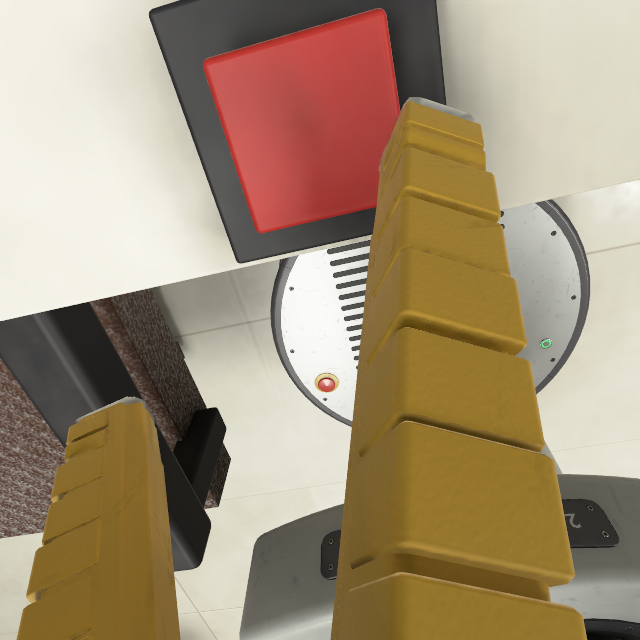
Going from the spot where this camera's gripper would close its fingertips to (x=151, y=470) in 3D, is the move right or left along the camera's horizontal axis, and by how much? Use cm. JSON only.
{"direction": "left", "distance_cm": 4.7}

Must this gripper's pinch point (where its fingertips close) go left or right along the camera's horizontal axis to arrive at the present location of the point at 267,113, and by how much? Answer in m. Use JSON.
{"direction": "left", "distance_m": 0.018}

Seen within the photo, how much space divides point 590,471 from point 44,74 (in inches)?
61.76

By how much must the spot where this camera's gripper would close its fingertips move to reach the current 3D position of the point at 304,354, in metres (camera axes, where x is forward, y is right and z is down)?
(0.722, -0.033, 0.048)

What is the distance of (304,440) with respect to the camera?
130.8 cm

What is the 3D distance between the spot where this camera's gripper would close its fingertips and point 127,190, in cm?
12.3

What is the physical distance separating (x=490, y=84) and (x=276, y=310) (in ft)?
2.188

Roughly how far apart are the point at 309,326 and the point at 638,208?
740mm

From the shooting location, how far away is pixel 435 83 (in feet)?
0.477

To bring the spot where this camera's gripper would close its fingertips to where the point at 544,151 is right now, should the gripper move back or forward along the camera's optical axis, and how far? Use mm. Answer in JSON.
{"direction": "forward", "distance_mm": 41}

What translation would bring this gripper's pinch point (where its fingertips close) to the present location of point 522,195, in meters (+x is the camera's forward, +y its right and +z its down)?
(0.050, 0.081, -0.069)

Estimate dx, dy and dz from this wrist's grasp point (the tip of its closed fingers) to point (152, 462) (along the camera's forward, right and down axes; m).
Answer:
(-0.019, -0.048, 0.021)

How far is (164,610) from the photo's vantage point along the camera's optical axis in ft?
0.282

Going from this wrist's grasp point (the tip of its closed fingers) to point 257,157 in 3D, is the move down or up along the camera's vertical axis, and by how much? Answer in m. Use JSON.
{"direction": "up", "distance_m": 0.064}

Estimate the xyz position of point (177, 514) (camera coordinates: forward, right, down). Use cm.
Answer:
(45.5, -14.2, 19.4)

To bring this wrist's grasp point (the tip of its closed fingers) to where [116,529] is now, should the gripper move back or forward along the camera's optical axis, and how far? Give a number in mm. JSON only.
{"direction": "back", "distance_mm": 43}

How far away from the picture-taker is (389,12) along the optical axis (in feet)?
0.448

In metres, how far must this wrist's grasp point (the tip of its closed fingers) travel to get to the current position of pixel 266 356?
1.039

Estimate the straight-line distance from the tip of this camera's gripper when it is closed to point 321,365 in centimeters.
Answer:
73.7

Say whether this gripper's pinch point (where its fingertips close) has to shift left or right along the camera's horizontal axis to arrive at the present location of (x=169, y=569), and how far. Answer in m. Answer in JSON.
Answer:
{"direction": "left", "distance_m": 0.036}
